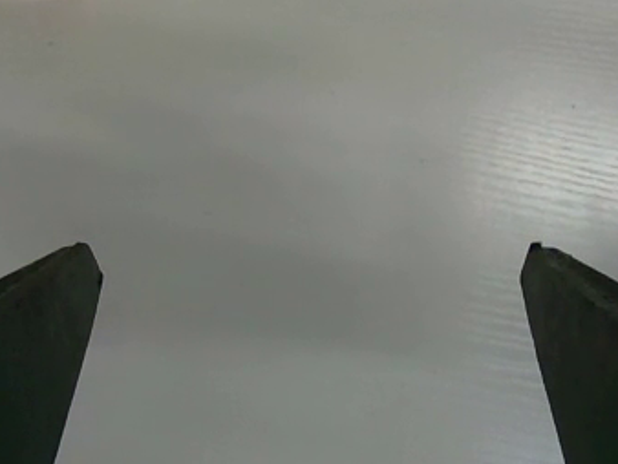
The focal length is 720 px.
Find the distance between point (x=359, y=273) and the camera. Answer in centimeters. 28.9
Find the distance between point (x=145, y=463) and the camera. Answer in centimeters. 31.0
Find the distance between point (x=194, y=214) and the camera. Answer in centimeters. 29.5
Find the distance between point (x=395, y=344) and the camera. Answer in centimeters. 29.1
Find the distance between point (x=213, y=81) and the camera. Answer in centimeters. 28.7
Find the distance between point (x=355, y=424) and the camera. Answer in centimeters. 29.7
